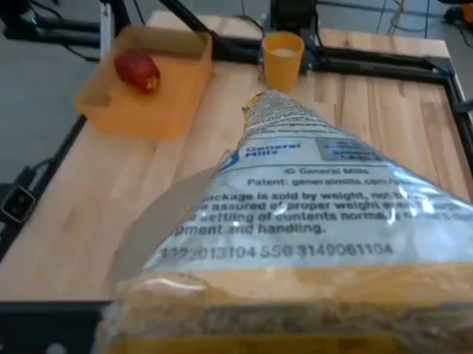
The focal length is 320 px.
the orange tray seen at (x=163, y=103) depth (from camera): 63.6 cm
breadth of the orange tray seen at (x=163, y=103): 20.6 cm
